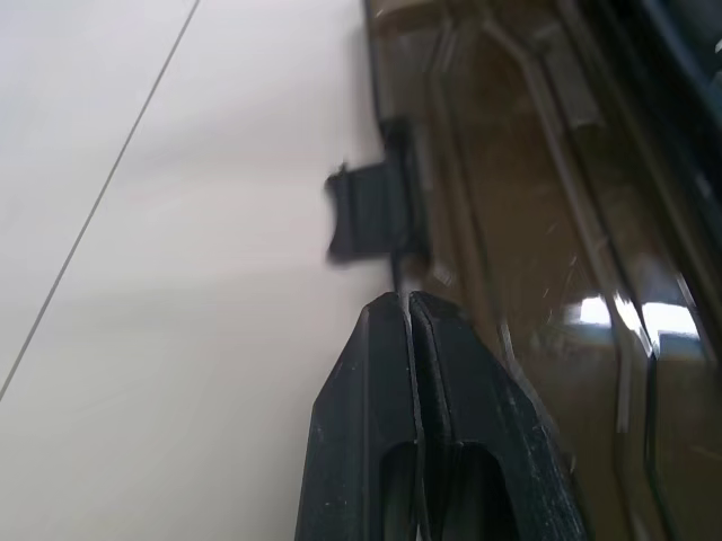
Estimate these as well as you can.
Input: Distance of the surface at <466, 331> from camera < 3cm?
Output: No
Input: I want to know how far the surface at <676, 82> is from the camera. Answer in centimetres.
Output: 12.0cm
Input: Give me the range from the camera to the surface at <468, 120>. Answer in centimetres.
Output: 13.5cm
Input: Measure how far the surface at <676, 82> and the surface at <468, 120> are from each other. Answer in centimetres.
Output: 5.6cm
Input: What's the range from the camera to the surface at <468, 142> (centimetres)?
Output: 13.1cm
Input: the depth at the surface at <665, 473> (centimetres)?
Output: 8.4cm
